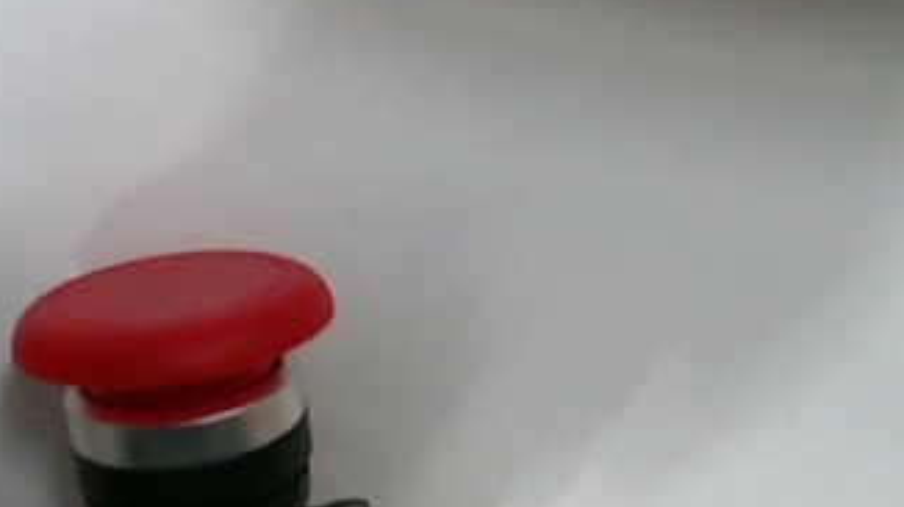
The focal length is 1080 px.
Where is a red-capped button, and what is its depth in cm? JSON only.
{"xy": [164, 331], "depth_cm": 12.8}
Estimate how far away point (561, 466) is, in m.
0.17
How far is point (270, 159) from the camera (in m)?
0.15
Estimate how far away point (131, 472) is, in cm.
12.9
